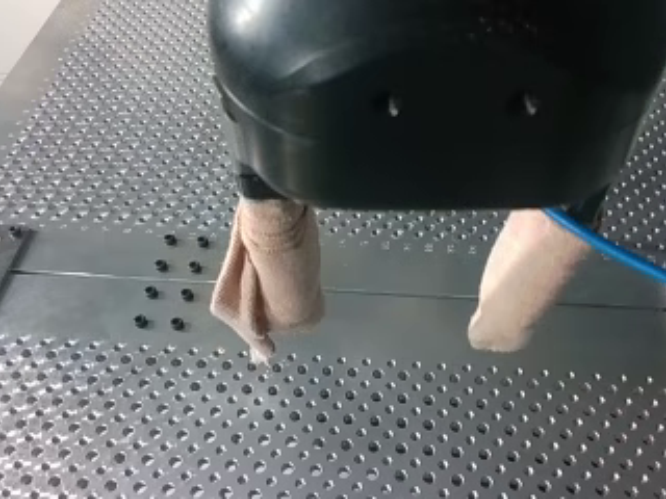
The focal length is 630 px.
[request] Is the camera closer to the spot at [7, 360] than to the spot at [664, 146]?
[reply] yes
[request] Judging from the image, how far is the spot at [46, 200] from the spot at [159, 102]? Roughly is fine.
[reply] roughly 7 inches
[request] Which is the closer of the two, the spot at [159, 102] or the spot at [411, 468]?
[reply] the spot at [411, 468]
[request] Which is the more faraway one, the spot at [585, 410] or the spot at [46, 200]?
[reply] the spot at [46, 200]
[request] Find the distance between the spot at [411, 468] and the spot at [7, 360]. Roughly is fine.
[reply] roughly 13 inches
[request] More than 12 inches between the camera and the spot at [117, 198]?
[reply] yes
